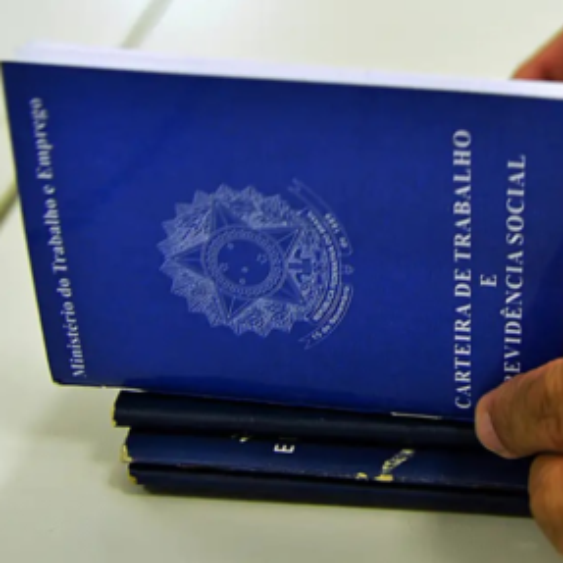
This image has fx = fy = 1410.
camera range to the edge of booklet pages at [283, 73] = 31.2cm
